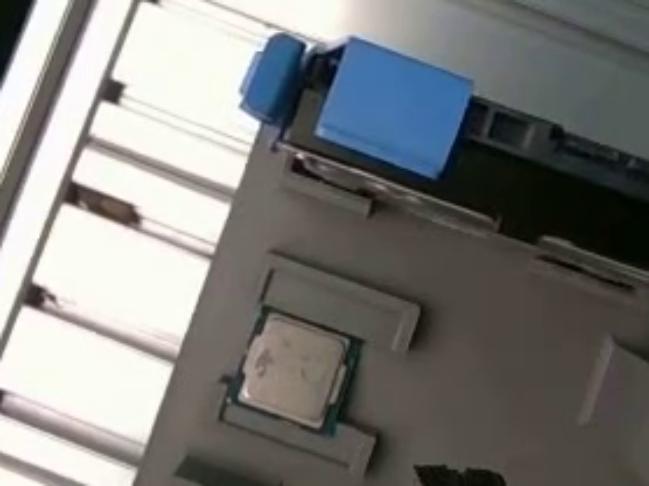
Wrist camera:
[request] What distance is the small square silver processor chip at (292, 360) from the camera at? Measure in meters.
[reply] 0.319m.
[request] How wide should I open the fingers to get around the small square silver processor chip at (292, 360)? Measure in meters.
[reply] 0.035m.
